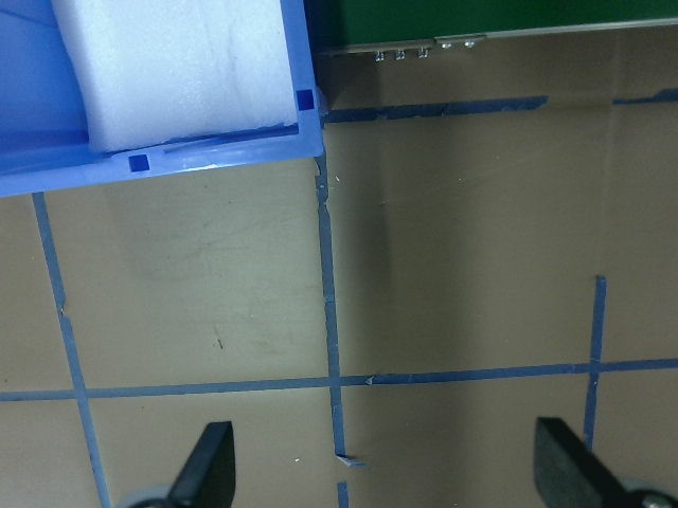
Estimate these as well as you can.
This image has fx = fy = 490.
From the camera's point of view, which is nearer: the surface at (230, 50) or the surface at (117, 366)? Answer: The surface at (230, 50).
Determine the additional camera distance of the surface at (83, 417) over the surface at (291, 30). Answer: 215 millimetres.
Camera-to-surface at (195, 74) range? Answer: 356 millimetres.
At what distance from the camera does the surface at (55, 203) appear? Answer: 415 millimetres.
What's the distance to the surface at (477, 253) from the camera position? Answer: 424 millimetres.
